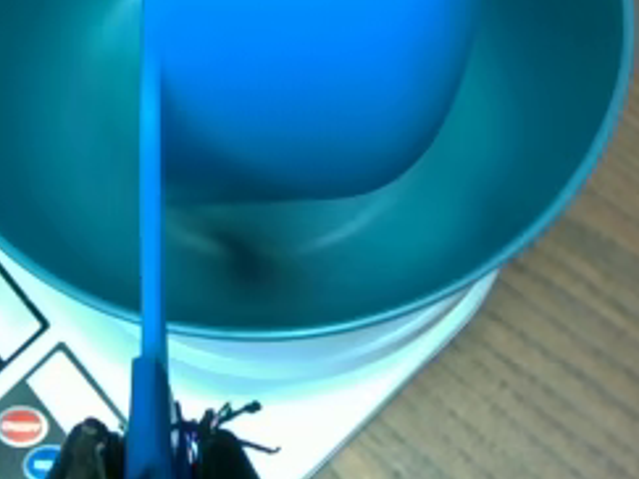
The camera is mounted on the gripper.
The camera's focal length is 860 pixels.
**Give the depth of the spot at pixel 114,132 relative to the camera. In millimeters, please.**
250 mm.

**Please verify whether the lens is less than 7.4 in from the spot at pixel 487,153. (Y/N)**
N.

